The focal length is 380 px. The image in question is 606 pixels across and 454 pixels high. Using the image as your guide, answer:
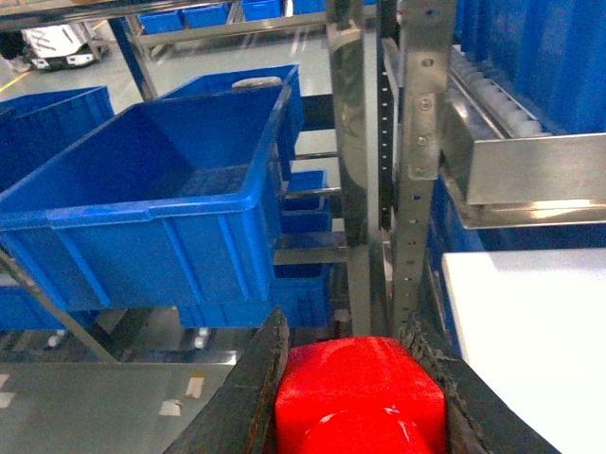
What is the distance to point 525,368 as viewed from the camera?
384 millimetres

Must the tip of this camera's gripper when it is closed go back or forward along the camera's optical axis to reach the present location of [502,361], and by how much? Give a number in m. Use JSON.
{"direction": "forward", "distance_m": 0.291}

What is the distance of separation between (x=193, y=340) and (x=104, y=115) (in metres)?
0.801

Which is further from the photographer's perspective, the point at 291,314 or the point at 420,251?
the point at 291,314

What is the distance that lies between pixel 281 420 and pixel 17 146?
1.109 metres

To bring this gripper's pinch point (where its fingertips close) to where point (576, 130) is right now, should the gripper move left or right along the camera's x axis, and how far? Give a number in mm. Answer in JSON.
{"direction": "right", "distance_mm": 253}

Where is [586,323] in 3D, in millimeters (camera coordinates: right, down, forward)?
(300, 95, 408)

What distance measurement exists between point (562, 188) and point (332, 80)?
280 millimetres

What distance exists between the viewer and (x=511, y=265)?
0.480 m

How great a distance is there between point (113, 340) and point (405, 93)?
95.4 cm

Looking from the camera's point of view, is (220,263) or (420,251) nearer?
(220,263)

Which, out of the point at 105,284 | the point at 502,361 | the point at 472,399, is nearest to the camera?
the point at 472,399

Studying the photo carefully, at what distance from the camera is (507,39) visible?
56.4 centimetres

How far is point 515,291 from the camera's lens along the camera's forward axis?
1.474 feet

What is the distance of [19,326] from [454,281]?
123.3 centimetres

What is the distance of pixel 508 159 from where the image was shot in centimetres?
36.6

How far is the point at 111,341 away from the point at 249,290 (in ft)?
2.276

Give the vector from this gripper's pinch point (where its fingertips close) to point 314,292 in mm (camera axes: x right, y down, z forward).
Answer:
(5, 116, 835)

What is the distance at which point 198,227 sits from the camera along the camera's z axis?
0.440m

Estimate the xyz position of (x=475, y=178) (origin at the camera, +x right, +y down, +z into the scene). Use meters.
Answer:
(0.170, -0.060, 0.385)

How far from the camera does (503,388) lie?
1.228ft

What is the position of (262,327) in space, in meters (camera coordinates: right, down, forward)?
(-0.010, 0.020, 0.083)

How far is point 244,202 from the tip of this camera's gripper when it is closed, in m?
0.331

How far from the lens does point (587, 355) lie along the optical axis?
0.385 metres

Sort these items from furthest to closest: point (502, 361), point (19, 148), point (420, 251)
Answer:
point (19, 148)
point (420, 251)
point (502, 361)

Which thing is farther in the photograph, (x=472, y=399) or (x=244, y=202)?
(x=244, y=202)

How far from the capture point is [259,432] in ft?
0.213
